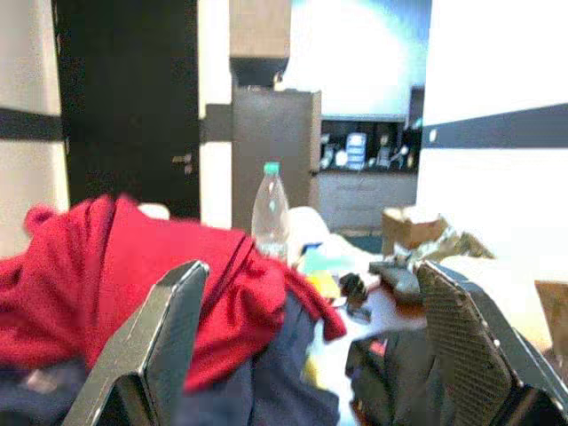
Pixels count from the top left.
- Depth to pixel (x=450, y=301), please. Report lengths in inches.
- About 3.5 in from the camera.
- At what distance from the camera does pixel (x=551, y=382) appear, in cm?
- 6.3 cm or so.
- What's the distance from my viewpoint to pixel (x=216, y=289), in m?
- The camera is 0.259 m from pixel (x=216, y=289).
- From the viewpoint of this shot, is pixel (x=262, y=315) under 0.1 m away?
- No
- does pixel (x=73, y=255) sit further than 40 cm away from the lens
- No
